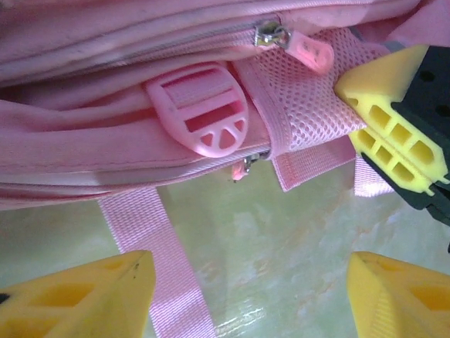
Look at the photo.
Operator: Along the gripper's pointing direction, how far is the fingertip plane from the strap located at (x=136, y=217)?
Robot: about 3.9 centimetres
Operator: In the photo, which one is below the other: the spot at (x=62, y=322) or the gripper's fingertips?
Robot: the spot at (x=62, y=322)
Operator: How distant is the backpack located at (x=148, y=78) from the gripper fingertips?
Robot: about 6.7 centimetres
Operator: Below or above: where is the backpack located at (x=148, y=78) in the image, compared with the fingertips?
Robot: above
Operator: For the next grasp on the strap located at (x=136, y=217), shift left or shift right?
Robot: left
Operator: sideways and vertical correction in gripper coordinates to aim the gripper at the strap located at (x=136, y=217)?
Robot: 5.4 centimetres left, 2.3 centimetres down
